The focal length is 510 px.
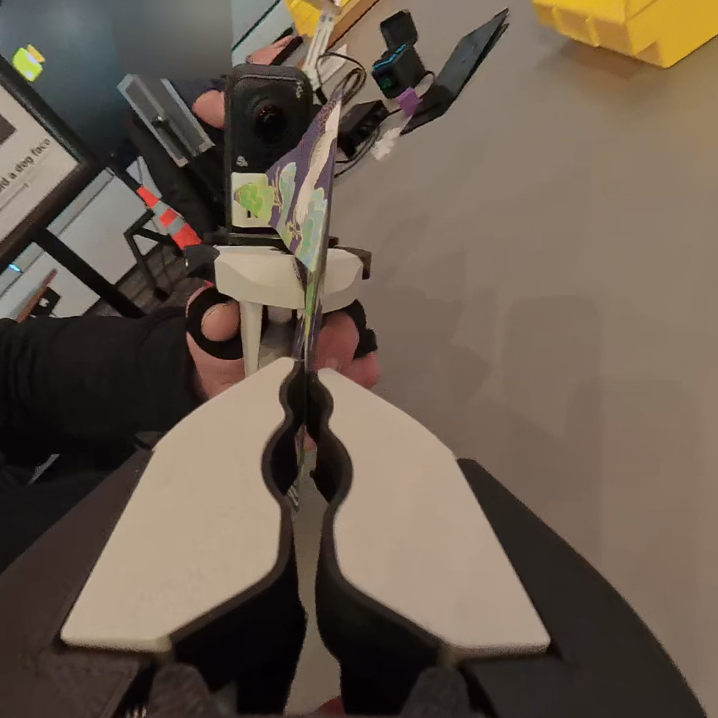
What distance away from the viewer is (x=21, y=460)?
0.416m

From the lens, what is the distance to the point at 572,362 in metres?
0.288

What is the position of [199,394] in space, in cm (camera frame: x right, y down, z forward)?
(-11.9, 2.8, 35.9)

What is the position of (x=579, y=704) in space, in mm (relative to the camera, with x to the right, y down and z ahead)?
(25, 40, 56)

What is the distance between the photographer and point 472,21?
33.97 inches

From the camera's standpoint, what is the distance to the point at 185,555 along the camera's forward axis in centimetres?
6.9

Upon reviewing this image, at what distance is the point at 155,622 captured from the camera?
59 mm

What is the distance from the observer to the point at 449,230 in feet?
1.525

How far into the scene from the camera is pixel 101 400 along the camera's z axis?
38.6 centimetres

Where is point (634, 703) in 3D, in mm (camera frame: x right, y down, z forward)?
(31, 40, 57)

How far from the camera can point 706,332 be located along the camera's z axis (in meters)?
0.256

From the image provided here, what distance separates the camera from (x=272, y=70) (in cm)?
26.3
